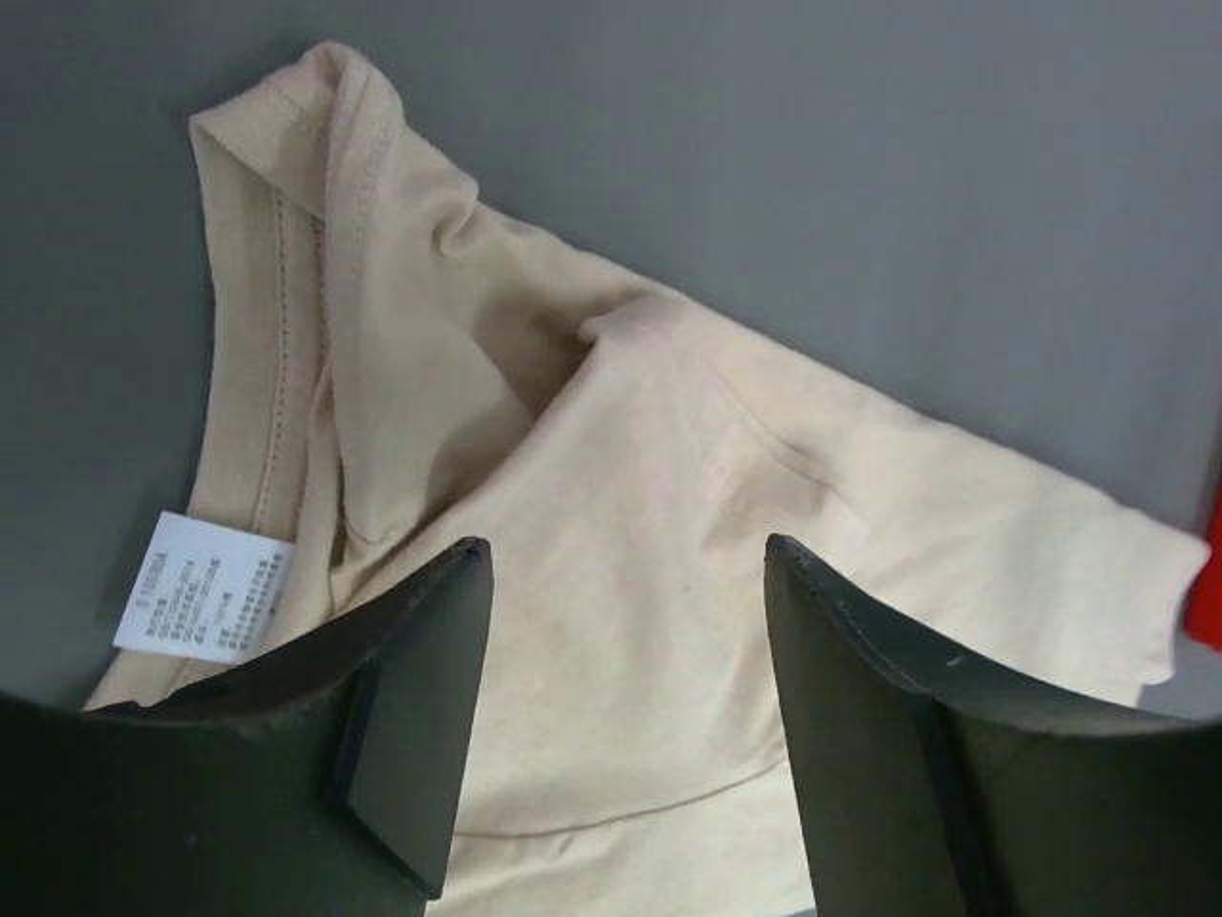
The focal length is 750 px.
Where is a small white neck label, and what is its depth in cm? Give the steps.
Pixel: (205, 593)
Edge pixels: (185, 657), (223, 529)
Size in the image = √((223 - 185)² + (657 - 529)²) = 134 px
Real size ≈ 3.0 cm
Depth = focal length × real size / size in the image = 750 × 3.0 / 134 = 16.8 cm
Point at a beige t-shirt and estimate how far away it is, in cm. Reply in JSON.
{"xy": [440, 373], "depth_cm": 18.1}
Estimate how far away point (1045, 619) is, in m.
0.428
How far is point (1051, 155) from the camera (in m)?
0.336
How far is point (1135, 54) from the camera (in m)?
0.361
